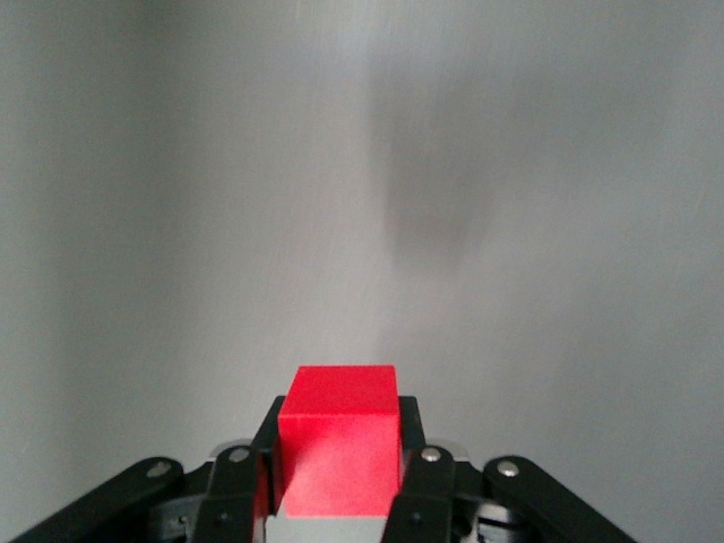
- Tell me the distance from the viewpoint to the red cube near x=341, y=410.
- approximately 128 mm
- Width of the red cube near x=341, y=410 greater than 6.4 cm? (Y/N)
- N
